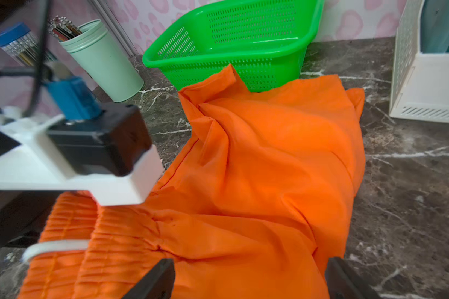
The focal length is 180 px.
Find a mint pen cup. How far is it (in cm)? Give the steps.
Pixel: (93, 48)
Edge pixels: (89, 75), (120, 49)
Apparent size = sqrt((120 - 89)**2 + (75 - 49)**2) = 40 px
Physical size ~ 9.9 cm
Depth = focal length * physical size / apparent size = 180 * 9.9 / 40 = 44.5 cm
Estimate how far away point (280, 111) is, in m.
0.272
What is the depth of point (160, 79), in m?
0.551
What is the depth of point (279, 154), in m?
0.229
